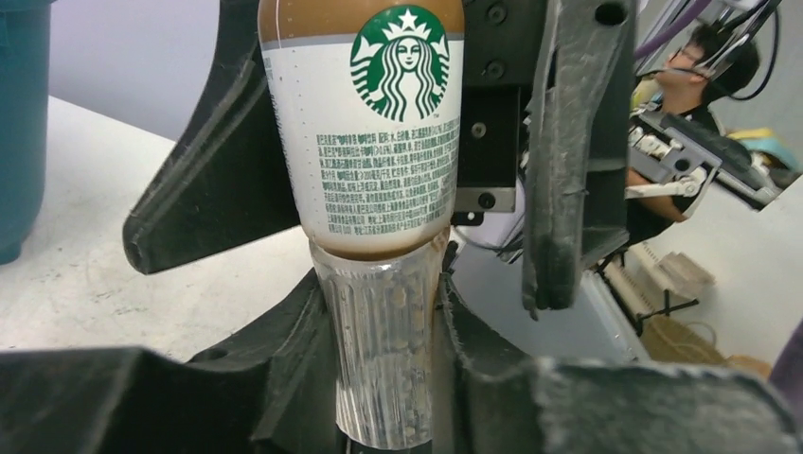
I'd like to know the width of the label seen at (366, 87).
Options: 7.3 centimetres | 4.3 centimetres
4.3 centimetres
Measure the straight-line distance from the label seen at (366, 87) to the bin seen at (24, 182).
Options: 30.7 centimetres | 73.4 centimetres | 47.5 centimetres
47.5 centimetres
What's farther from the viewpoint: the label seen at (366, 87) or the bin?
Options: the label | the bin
the bin
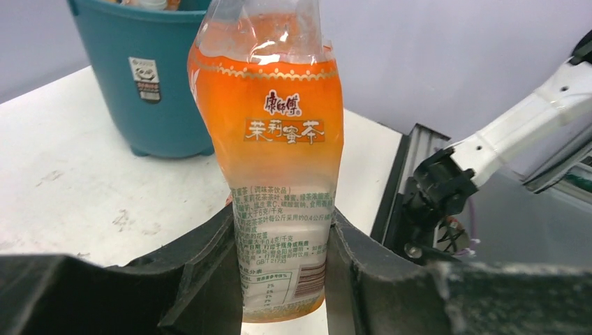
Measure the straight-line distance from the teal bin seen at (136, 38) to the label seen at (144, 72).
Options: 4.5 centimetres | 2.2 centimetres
4.5 centimetres
